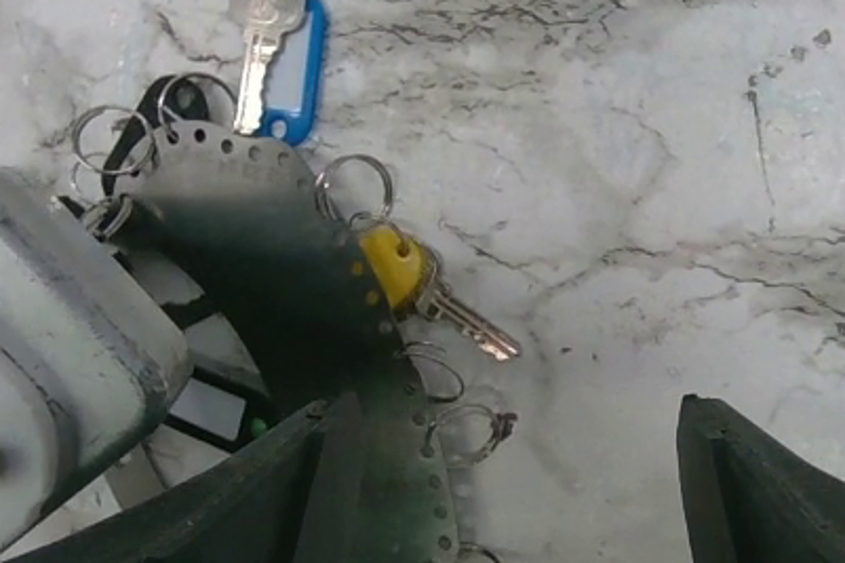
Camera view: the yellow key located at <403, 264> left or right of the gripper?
left

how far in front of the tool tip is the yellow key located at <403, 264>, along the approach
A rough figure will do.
3 in

